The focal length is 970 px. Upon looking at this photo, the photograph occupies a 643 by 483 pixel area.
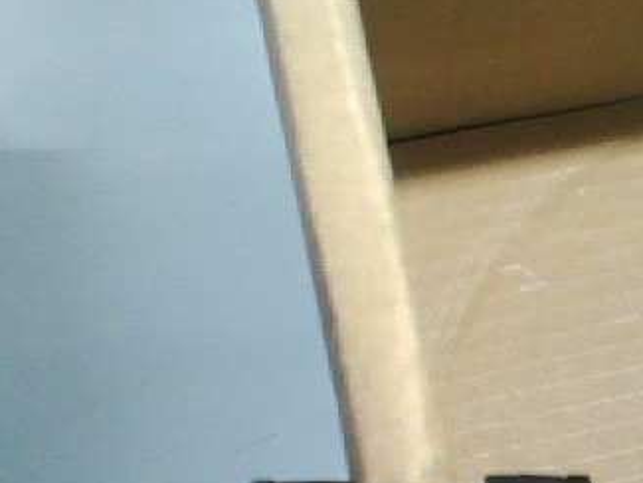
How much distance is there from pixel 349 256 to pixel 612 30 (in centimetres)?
21.7

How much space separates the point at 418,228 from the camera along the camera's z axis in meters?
0.34

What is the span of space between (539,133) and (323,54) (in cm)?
24.3

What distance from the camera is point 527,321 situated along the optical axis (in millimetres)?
318

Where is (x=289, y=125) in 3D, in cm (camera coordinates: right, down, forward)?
(-0.4, -1.3, 11.2)

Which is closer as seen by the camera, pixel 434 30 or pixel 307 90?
pixel 307 90

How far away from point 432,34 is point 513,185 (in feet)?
0.24

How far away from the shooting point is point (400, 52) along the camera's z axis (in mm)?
294

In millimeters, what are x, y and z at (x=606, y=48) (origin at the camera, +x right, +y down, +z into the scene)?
(89, -61, 303)

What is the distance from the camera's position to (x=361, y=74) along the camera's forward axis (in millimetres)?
114

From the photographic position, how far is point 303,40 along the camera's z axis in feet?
0.36

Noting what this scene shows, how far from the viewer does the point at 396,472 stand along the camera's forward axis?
10.0 centimetres

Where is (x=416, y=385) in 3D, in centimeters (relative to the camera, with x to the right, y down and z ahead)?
(1.0, 1.6, 10.5)

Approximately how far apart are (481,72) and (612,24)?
0.04 meters

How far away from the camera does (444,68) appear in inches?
12.19

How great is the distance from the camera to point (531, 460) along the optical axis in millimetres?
292

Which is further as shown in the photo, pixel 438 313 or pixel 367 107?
pixel 438 313

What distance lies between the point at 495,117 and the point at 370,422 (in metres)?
0.25

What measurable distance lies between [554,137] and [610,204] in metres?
0.03

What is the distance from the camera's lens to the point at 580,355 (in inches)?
12.28
